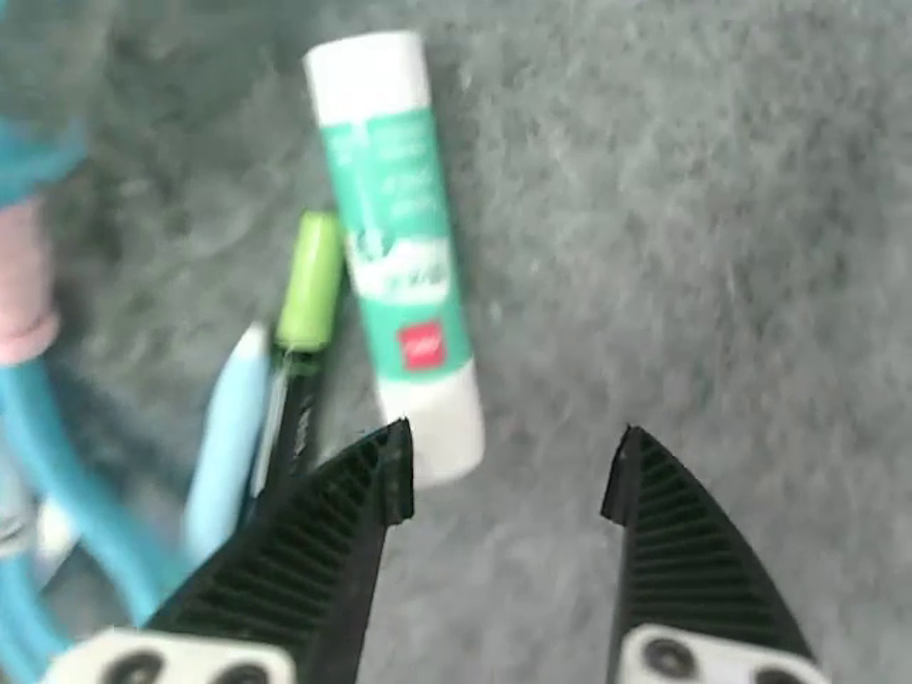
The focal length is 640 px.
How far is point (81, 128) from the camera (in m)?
0.12
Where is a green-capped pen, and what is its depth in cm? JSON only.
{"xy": [307, 285], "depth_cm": 12.5}
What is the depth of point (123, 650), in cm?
7.1
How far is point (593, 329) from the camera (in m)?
0.14
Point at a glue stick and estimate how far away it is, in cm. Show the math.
Pixel: (392, 272)
Opposite edges: (359, 36), (448, 480)
Size in pixels = √((448 − 359)² + (480 − 36)²) = 453 px
Actual size ≈ 8.4 cm
Depth = focal length × actual size / size in pixels = 640 × 8.4 / 453 = 11.9 cm
